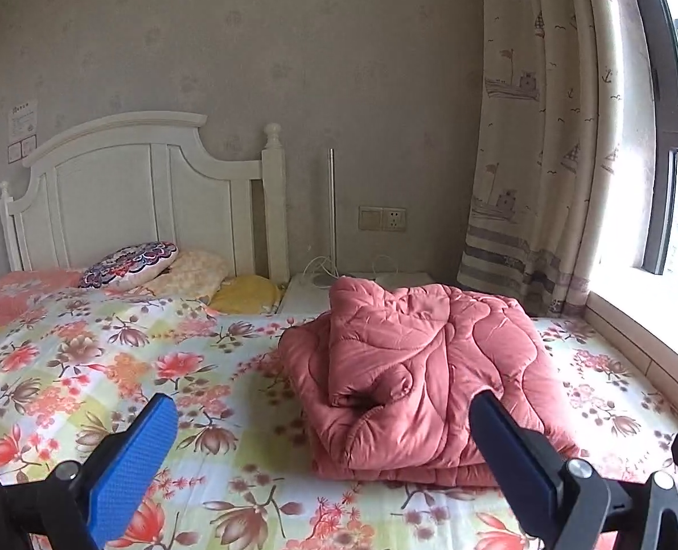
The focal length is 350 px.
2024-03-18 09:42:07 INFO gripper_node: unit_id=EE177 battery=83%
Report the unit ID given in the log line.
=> EE177
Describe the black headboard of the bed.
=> The headboard is actually white, with a curved top.
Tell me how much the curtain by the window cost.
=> The photo can't show its price.
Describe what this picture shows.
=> A folded pink quilted item lies on a floral bedsheet in a bedroom with a headboard, pillows and a curtained window, with gripper fingers in the foreground.
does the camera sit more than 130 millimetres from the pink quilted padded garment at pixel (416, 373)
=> Yes.
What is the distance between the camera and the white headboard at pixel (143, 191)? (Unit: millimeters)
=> 1199 millimetres.
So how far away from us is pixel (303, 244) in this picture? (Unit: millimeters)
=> 1295 millimetres.
